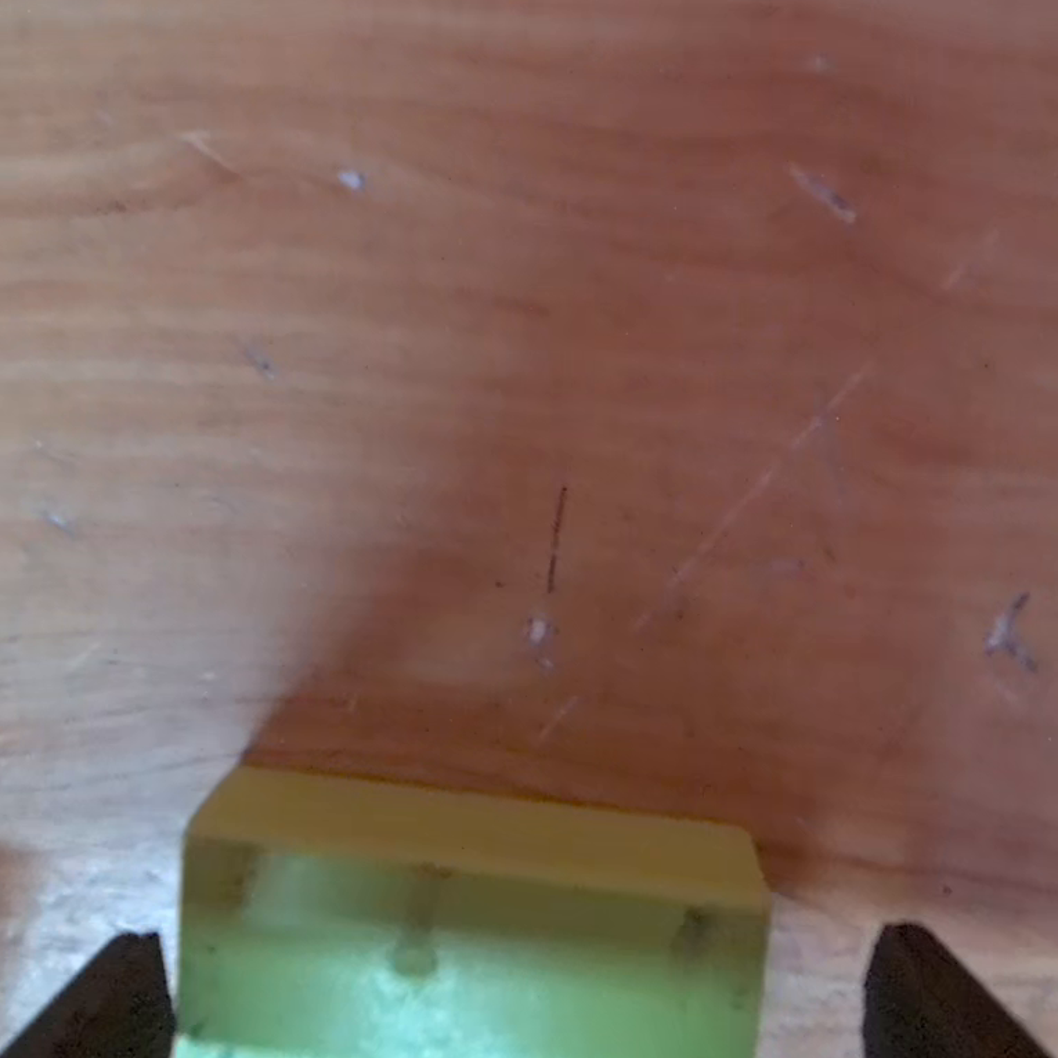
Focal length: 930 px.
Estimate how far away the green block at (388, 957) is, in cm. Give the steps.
True size ≈ 5.7 cm
Edges: (178, 930), (761, 1006)
Size in pixels = sqrt((761 - 178)^2 + (1006 - 930)^2) = 588 px
Depth = focal length * true size / size in pixels = 930 * 5.7 / 588 = 9.0 cm
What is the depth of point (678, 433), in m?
0.10
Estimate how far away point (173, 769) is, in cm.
11.2
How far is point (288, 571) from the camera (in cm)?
10.9
